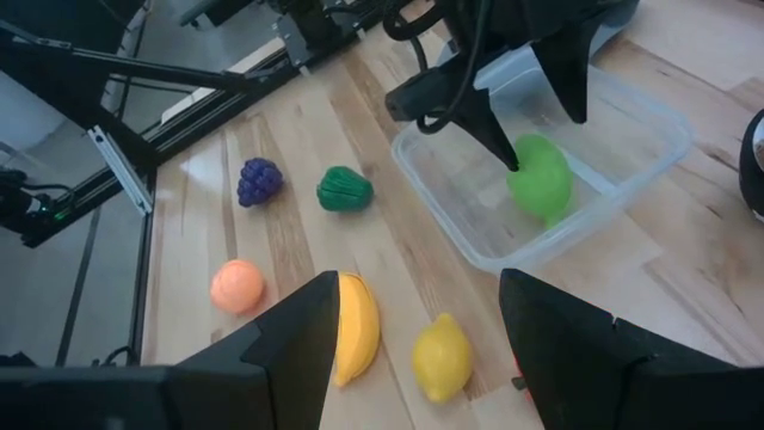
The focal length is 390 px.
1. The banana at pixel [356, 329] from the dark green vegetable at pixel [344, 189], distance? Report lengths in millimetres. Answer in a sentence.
I get 147mm.
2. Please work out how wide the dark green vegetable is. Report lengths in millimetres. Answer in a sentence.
It measures about 58mm.
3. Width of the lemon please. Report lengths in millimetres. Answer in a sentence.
It's about 46mm across.
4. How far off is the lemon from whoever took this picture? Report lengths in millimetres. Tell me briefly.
Estimated at 263mm.
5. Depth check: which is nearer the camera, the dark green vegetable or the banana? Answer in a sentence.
I'd say the banana.
